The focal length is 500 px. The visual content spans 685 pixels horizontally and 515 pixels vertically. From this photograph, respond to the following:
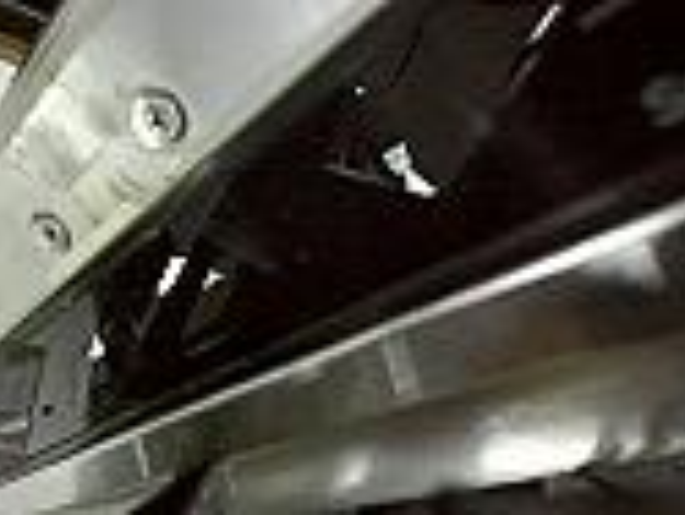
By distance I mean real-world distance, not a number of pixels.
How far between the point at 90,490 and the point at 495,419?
0.562ft

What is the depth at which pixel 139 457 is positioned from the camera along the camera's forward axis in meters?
0.174

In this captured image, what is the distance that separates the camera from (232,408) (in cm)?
14.6

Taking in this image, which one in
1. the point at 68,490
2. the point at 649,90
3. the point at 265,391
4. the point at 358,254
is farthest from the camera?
the point at 68,490

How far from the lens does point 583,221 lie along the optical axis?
9.4 centimetres

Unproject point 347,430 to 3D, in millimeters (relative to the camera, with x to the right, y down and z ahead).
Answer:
(1, 48, 139)

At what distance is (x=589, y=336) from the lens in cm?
10.1

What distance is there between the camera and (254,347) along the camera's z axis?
13.7 centimetres

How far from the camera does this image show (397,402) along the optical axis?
12.4cm

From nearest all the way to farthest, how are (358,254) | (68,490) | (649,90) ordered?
(649,90) → (358,254) → (68,490)

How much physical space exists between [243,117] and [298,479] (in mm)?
113

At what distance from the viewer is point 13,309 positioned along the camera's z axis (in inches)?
6.74

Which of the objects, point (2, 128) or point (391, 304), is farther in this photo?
point (2, 128)

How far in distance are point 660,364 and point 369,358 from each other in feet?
0.198

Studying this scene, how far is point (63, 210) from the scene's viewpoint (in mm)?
143

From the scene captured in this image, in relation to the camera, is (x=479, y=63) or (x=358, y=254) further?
(x=358, y=254)

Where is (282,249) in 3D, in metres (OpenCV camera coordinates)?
(-0.015, -0.002, 0.121)

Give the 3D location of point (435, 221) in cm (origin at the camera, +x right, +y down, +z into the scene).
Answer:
(1.9, -0.7, 10.5)

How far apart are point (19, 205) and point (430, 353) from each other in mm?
132

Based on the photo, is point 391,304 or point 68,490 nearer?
point 391,304

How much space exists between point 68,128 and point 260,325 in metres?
0.075

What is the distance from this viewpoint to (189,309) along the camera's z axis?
14.1 centimetres

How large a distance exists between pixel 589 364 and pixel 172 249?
10.4 cm
